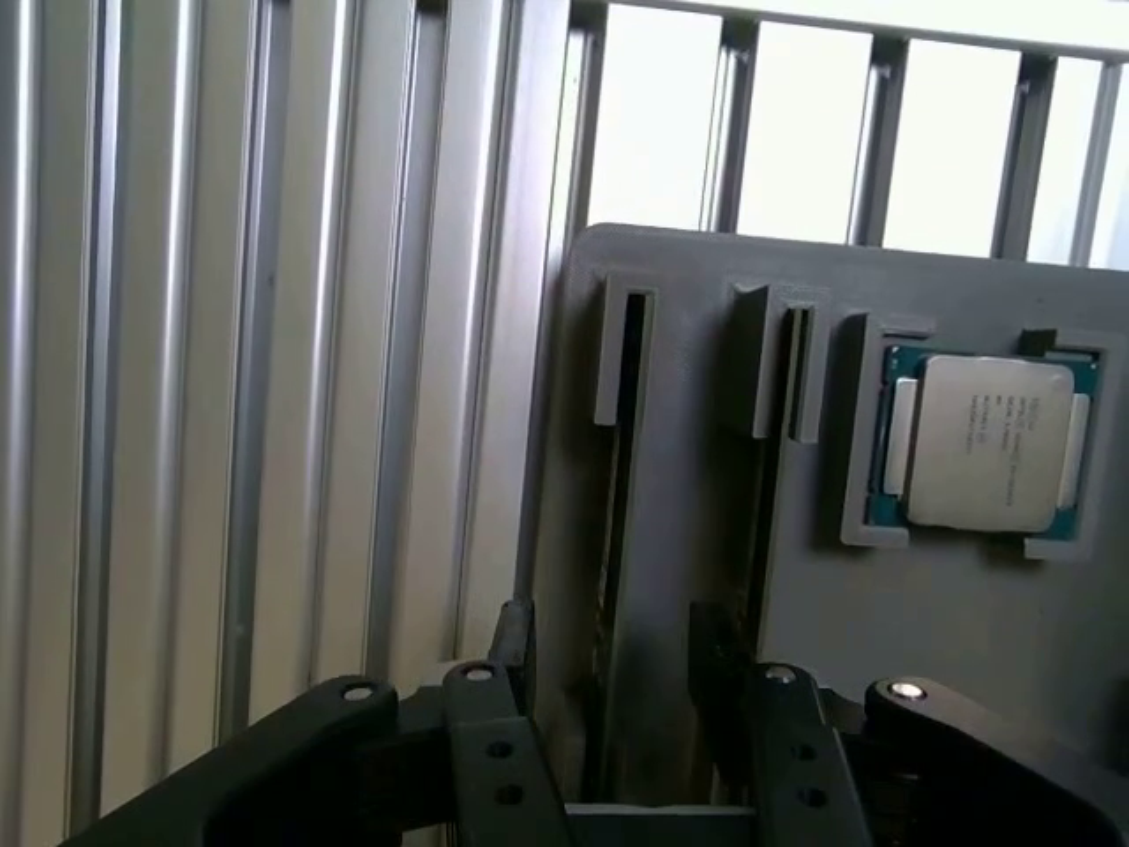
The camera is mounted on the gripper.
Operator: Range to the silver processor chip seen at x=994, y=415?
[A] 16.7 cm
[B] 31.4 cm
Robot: A
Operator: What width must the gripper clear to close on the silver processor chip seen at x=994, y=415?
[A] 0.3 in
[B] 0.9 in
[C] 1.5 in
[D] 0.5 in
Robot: C
